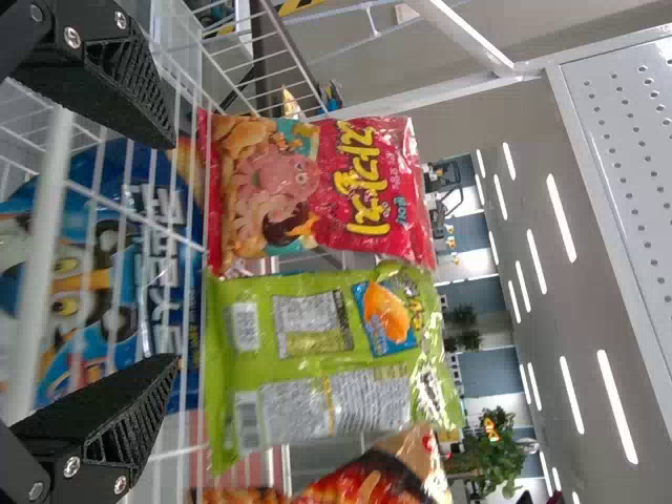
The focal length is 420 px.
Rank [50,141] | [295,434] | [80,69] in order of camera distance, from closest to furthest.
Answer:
1. [80,69]
2. [50,141]
3. [295,434]

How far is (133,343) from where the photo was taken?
14.19 inches

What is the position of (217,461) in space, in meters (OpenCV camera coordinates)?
(-0.098, 0.169, 0.327)

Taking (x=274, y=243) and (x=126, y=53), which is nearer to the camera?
(x=126, y=53)

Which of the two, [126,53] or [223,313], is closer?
[126,53]

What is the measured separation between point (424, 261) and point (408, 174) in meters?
0.090

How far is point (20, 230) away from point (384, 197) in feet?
1.102

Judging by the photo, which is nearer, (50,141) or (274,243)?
(50,141)

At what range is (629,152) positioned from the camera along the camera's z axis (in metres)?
0.385

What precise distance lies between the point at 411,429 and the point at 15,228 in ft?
1.292

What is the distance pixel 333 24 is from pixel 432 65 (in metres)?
0.469

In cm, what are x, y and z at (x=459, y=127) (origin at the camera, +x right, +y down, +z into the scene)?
(61.6, -63.6, 214.5)

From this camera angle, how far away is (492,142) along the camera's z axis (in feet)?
7.354

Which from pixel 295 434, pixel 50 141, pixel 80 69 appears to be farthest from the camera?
pixel 295 434

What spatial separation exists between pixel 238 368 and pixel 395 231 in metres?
0.186

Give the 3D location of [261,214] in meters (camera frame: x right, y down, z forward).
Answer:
(-0.071, -0.032, 0.374)

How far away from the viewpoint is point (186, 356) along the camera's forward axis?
0.384 m

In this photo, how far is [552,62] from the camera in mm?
433

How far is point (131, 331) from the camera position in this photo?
1.187ft

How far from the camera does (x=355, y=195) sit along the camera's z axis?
39.1cm

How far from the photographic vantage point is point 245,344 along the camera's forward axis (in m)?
0.333

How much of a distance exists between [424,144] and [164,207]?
2038mm

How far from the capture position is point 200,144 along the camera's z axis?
0.413m
